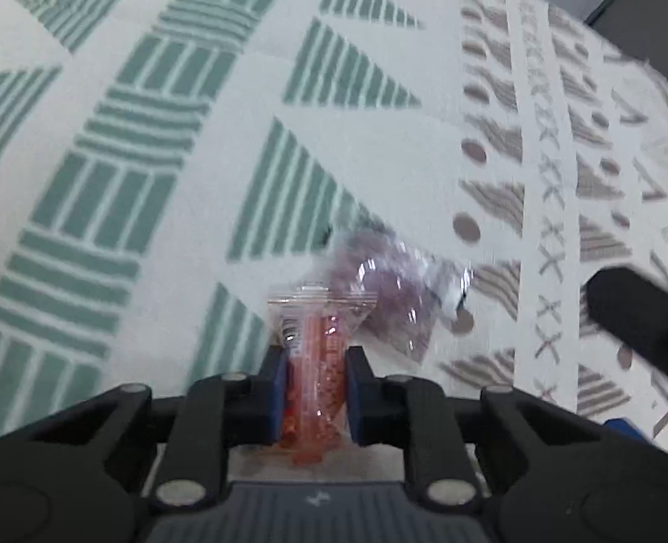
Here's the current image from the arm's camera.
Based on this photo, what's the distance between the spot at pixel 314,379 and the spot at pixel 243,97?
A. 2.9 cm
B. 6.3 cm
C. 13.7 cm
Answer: C
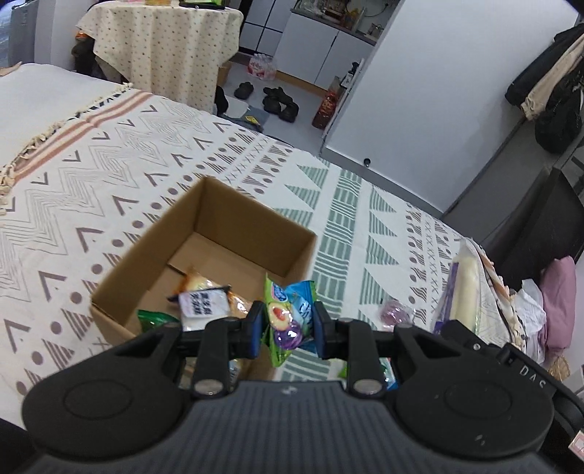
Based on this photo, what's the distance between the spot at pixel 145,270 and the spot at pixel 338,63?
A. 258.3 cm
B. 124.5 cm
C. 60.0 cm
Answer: A
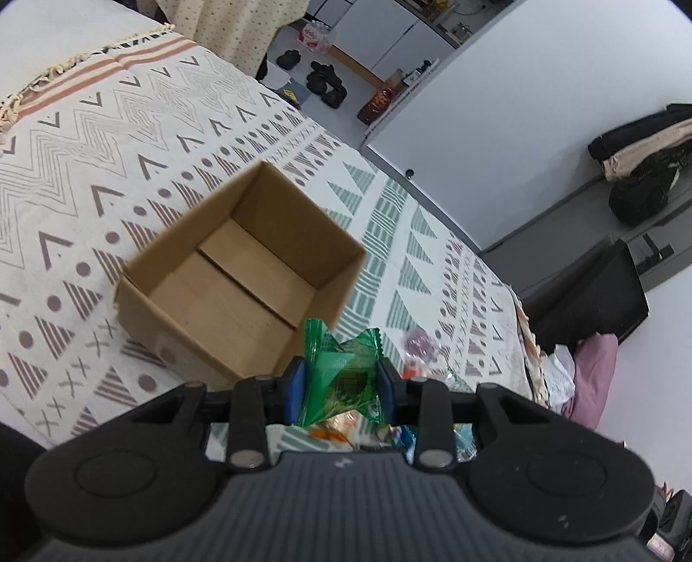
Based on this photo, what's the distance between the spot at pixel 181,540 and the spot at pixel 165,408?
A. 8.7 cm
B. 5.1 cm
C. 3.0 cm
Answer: B
